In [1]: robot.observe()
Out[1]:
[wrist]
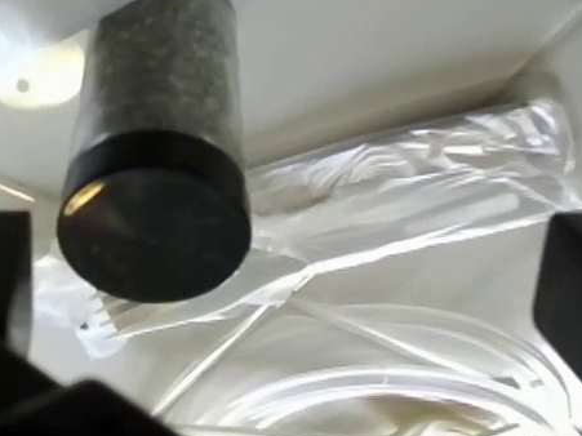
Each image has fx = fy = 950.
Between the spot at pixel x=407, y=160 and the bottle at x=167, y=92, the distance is 114 millimetres.
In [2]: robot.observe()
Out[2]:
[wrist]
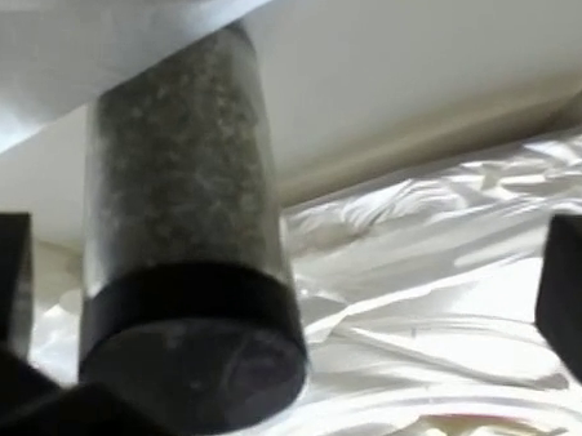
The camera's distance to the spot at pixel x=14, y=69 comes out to 178 millimetres.
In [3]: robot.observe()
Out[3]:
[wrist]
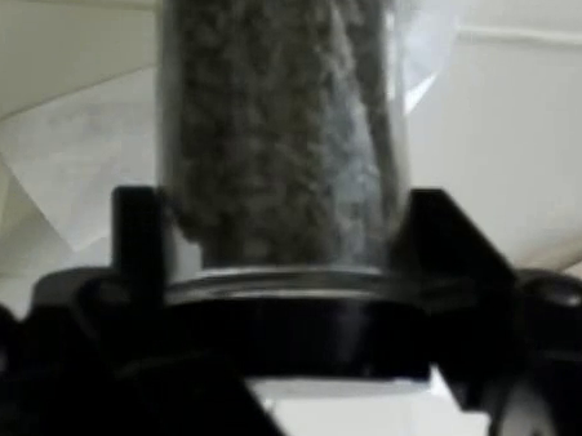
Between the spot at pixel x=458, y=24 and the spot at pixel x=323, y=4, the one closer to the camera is the spot at pixel x=323, y=4.
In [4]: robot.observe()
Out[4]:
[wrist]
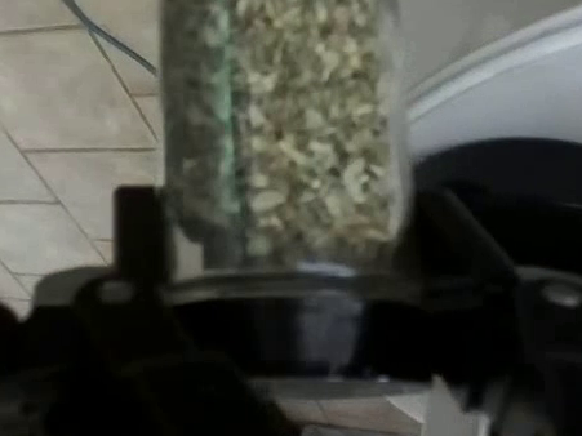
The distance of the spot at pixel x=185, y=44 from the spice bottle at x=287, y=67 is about 18 millimetres.
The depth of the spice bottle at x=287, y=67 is 142 millimetres.
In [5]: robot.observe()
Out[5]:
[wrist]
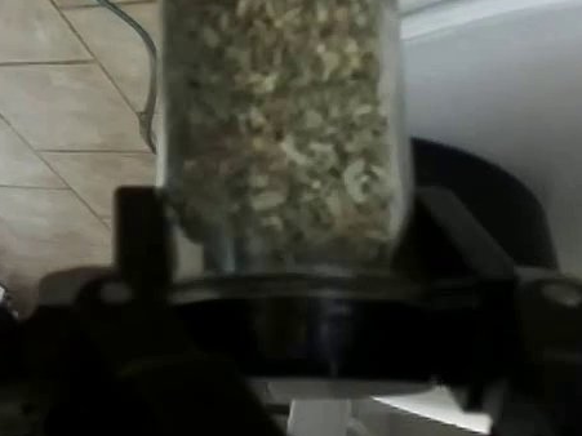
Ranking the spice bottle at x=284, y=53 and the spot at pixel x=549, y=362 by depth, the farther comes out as the spice bottle at x=284, y=53.
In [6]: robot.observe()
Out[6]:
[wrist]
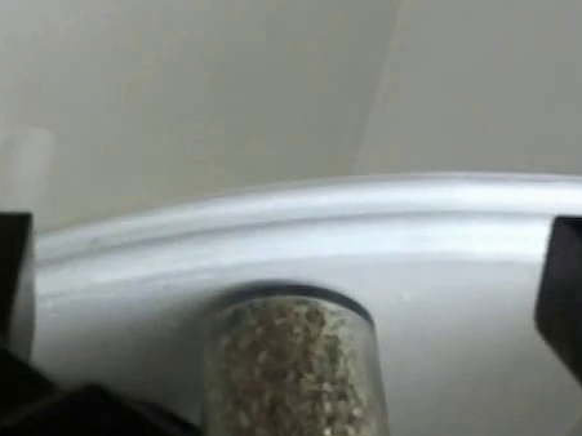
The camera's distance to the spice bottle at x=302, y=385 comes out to 232 millimetres.
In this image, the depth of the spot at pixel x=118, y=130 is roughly 583 millimetres.
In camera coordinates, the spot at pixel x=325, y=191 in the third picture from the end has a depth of 137 millimetres.
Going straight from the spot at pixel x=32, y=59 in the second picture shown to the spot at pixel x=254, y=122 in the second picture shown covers 54 millimetres.
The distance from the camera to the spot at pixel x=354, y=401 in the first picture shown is 399 millimetres.
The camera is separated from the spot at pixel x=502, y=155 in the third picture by 369 millimetres.
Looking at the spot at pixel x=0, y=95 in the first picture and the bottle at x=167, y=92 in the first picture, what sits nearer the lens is the bottle at x=167, y=92 in the first picture.
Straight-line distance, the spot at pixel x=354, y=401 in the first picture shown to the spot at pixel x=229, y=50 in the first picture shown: 193 millimetres.
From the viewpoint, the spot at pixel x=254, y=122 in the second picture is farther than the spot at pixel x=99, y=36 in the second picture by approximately 32 millimetres.
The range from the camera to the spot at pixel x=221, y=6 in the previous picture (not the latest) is 161 millimetres.
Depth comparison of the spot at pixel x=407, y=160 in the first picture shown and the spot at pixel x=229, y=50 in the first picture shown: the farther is the spot at pixel x=407, y=160 in the first picture shown.
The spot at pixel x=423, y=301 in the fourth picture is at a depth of 142 millimetres.
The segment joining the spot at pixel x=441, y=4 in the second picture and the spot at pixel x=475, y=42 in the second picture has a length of 16 millimetres.
